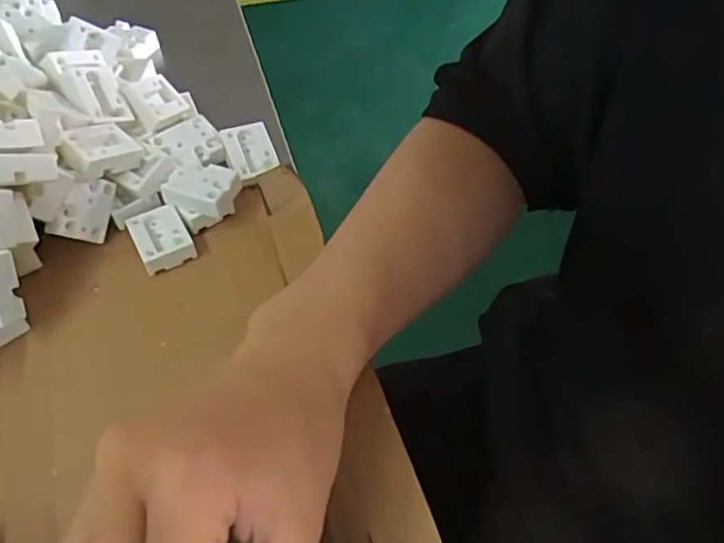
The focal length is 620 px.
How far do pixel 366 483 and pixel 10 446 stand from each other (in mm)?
165

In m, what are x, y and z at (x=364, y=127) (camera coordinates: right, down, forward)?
(0.007, -0.442, 1.914)

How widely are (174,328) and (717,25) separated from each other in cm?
30.8

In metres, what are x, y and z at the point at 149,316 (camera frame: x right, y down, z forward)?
(-0.113, 0.024, 0.335)

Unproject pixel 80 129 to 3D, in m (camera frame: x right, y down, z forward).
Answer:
(-0.156, -0.079, 0.351)

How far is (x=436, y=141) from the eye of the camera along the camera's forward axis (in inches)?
13.77

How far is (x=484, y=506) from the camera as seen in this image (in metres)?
0.476

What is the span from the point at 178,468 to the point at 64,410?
0.498 feet

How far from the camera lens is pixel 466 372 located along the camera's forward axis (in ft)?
1.729

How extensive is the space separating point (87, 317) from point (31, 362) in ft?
0.110

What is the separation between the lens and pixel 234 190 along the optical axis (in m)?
0.363

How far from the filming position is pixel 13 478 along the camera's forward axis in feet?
0.934

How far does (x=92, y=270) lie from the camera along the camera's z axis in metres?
0.352

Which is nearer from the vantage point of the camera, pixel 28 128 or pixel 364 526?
pixel 364 526

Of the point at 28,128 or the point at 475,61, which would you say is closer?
the point at 28,128

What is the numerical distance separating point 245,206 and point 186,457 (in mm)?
222

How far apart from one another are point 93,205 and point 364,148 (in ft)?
5.111

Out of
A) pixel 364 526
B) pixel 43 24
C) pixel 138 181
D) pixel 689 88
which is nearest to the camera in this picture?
pixel 364 526

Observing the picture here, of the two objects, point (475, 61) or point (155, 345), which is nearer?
point (155, 345)

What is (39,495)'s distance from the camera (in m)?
0.280

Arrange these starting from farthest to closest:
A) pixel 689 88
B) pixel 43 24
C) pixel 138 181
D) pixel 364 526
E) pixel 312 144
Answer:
pixel 312 144 > pixel 43 24 > pixel 138 181 > pixel 689 88 > pixel 364 526

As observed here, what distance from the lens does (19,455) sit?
0.290 metres

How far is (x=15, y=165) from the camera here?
0.986 feet
